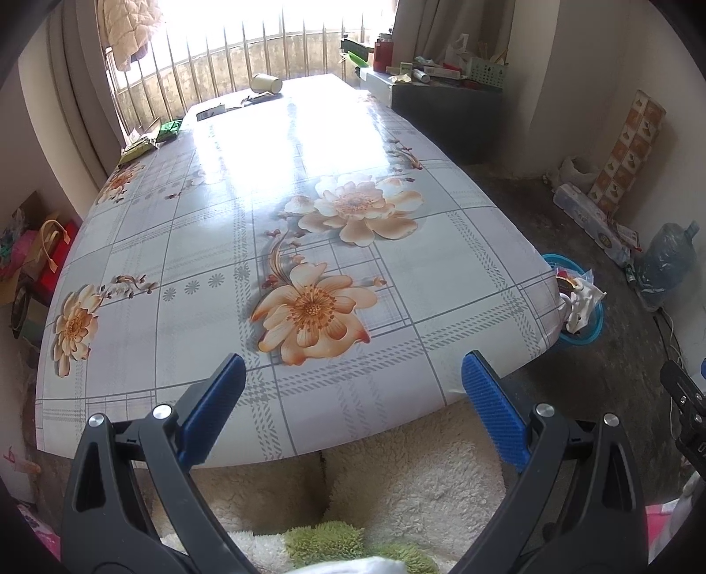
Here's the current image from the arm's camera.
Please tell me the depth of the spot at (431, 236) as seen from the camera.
Depth: 23.4 centimeters.

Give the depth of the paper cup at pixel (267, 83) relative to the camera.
That's 62.2 centimeters.

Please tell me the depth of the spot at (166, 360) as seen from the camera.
It's roughly 16.6 centimeters from the lens.

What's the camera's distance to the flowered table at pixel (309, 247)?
Roughly 22.8 centimeters from the viewpoint.

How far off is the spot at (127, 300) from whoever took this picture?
It's roughly 19.5 centimeters from the lens.

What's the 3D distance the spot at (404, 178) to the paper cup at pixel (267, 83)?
Roughly 66.4 centimeters in a straight line.

